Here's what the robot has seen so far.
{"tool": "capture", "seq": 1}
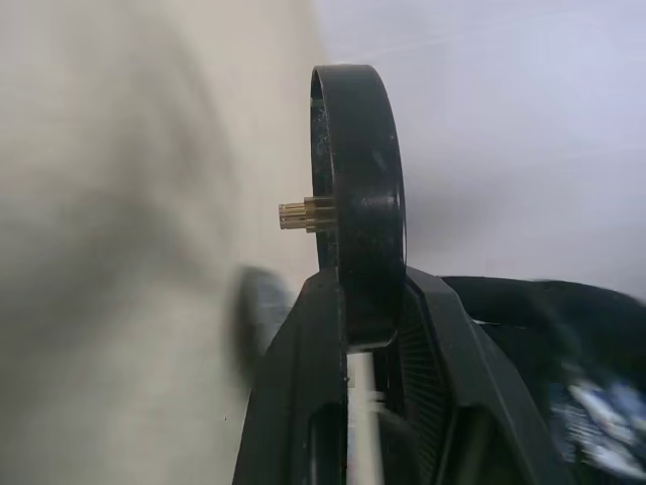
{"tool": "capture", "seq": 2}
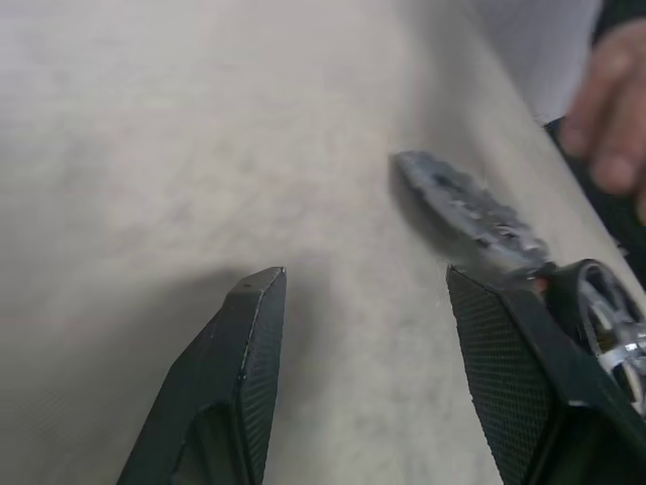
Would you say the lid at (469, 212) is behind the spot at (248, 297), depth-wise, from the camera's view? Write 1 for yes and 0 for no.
1

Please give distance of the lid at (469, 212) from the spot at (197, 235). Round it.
13 cm.

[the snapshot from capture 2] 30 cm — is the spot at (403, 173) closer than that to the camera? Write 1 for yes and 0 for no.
1

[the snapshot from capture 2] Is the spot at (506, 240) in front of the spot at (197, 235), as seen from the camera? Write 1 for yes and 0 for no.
0

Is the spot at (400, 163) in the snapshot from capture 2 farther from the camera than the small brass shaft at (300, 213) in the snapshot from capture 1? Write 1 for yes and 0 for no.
1

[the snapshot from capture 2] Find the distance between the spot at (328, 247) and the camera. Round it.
14 cm.

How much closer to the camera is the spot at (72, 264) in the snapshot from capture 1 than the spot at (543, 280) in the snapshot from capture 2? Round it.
10 cm.

